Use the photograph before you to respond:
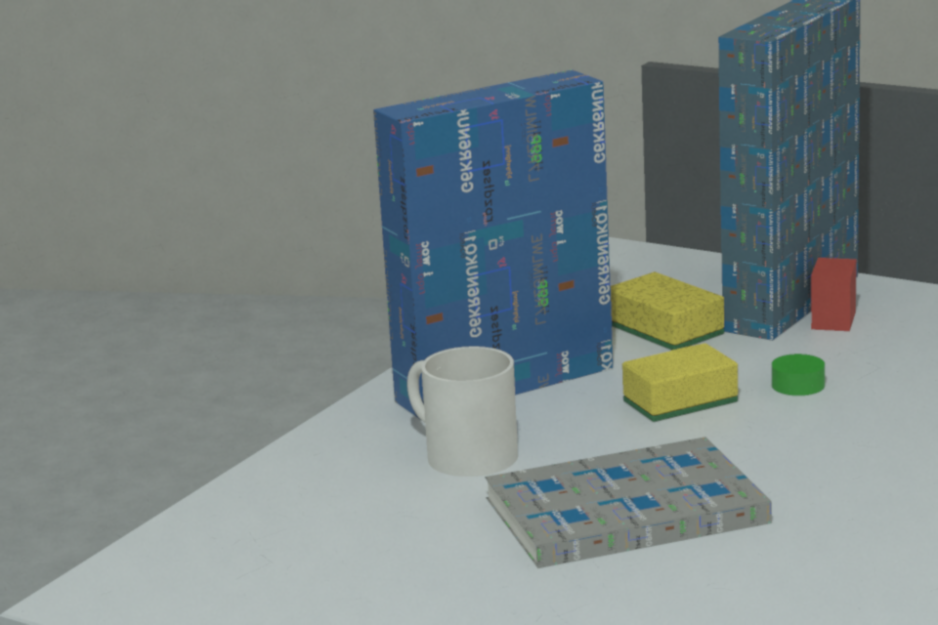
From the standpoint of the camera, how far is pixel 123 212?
475.9 centimetres

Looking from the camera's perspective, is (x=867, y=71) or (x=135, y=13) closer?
(x=867, y=71)

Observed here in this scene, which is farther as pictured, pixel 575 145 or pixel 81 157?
pixel 81 157

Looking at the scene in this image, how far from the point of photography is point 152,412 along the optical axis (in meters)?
4.18

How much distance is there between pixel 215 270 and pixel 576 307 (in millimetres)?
2802

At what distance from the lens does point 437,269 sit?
1954 millimetres

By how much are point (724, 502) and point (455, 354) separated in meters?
0.29

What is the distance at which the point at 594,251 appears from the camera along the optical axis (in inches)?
80.06

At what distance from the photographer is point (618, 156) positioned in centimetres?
447.4

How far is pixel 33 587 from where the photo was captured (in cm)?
352.9

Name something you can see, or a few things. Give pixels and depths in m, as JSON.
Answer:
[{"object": "sponge", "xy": [666, 311], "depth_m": 2.111}, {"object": "mug", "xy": [467, 410], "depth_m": 1.854}]

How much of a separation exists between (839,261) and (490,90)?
0.43m

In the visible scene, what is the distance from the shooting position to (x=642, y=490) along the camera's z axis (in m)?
1.79

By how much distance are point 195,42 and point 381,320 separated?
0.71 meters

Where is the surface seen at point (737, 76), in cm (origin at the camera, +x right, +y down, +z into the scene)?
(25.4, -22.4, 205.4)

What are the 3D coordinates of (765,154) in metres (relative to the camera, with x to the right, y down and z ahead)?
(0.283, -0.150, 2.064)

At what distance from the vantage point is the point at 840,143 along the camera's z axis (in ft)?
7.19

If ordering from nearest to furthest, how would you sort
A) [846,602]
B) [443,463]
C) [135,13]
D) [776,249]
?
1. [846,602]
2. [443,463]
3. [776,249]
4. [135,13]
